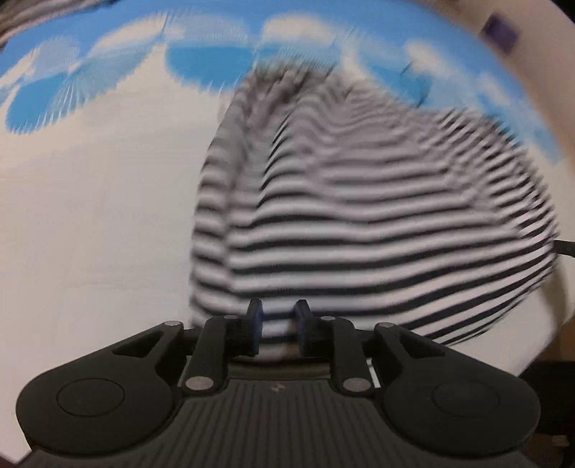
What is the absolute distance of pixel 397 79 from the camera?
1.174 feet

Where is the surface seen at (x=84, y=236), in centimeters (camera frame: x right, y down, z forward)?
(-17.4, -0.5, 19.3)

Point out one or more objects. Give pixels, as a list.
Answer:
- black-and-white striped garment [359, 223]

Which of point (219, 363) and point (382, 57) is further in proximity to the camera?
point (382, 57)

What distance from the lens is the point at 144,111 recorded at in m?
0.249

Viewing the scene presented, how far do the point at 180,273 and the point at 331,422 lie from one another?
176 mm

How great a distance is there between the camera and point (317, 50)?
345mm

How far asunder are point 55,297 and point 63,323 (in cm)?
2.5

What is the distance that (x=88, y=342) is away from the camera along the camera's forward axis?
16.4 cm

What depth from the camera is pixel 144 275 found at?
0.633ft

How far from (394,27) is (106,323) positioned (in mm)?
780

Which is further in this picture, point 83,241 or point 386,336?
point 83,241

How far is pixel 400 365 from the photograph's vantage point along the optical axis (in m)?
0.066

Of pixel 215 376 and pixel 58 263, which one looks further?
pixel 58 263

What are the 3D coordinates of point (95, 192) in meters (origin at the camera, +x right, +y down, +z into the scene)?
(-0.176, -0.048, 0.208)

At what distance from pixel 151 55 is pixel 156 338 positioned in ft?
1.300

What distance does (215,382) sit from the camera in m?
0.061

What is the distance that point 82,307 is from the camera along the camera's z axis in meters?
0.173
